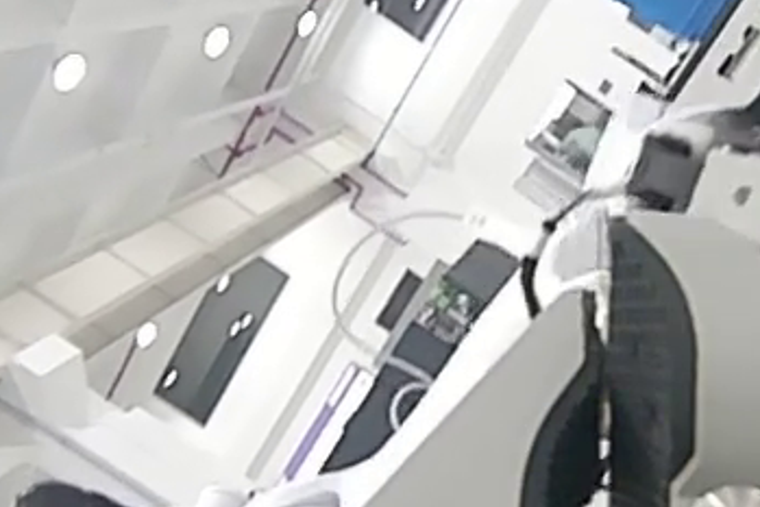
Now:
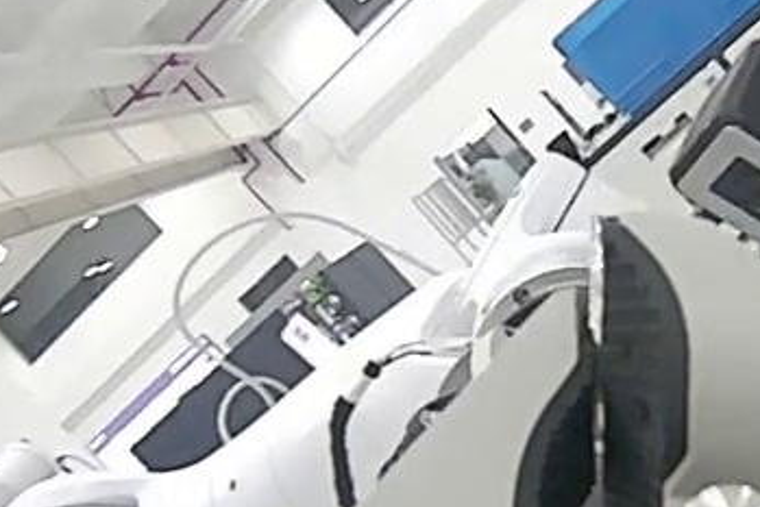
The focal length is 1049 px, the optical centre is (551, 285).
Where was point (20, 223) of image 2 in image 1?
[160, 298]
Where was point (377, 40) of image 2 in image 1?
[443, 41]
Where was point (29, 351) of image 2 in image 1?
[198, 414]
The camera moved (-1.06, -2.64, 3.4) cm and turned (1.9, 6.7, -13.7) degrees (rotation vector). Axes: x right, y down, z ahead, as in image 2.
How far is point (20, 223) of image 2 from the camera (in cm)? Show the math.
Same point in image 1: (160, 298)
Lens distortion: too large to triangulate
Depth ≈ 583.4 cm
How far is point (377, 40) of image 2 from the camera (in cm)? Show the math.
Same point in image 1: (443, 41)
Lens distortion: small
Without the rotation = (443, 41) rotated by (-1.9, -6.7, 13.7) degrees = (377, 40)
Shift in x = 377 - 377 = 0 px, too small to triangulate
Depth ≈ 607.3 cm
